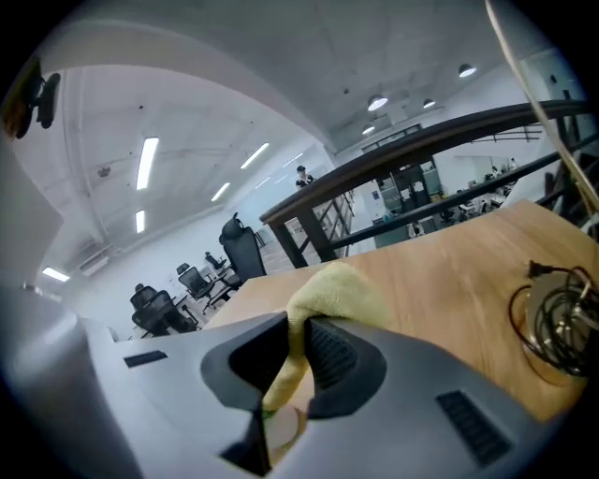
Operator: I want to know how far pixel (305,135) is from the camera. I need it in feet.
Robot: 12.5 feet
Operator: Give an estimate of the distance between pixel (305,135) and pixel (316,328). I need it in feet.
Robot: 16.7 feet
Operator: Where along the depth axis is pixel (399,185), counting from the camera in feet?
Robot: 17.4 feet
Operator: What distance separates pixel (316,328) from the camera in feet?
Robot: 0.3 feet
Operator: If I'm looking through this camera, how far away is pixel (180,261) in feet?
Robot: 13.2 feet
